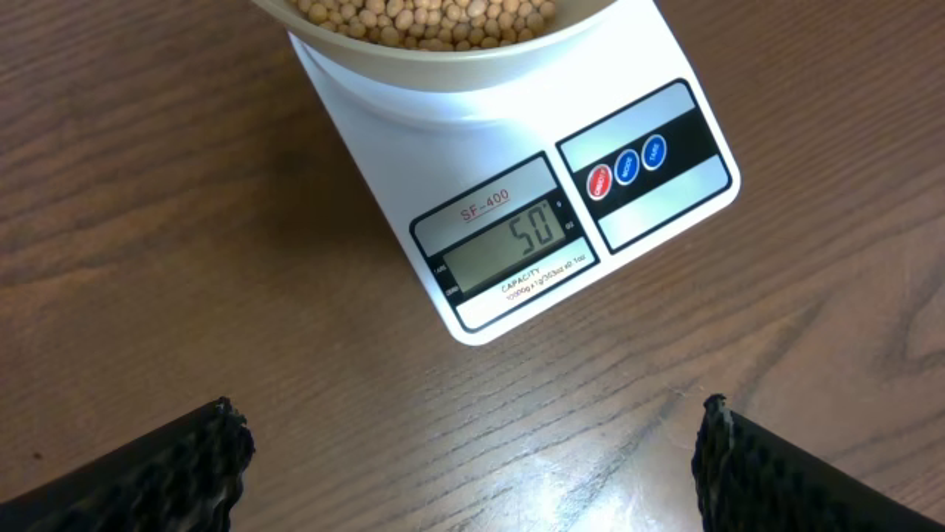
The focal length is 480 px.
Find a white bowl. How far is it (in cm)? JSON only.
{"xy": [424, 71], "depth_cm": 13.9}
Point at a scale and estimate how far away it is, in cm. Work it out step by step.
Location: (539, 175)
Opposite edges: (376, 197), (671, 35)
Span in pixels = sqrt((671 - 376)^2 + (197 - 35)^2) = 337 px
Physical span: about 15.3 cm
Depth = focal length * physical span / span in pixels = 480 * 15.3 / 337 = 21.8 cm
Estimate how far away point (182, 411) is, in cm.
21.2
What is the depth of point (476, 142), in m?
0.211
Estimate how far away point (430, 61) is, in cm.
12.8
